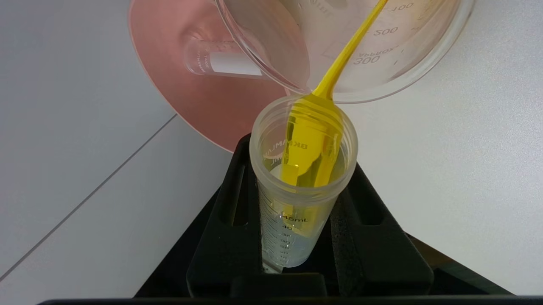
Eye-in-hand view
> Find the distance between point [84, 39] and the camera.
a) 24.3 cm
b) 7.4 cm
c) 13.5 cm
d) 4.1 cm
a
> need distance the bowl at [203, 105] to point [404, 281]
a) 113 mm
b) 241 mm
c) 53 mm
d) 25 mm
b
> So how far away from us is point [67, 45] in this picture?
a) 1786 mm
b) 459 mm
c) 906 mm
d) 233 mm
d
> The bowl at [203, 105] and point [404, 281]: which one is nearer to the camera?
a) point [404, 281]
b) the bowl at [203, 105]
a
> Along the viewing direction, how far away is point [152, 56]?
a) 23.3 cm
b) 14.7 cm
a
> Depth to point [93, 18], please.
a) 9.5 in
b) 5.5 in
a
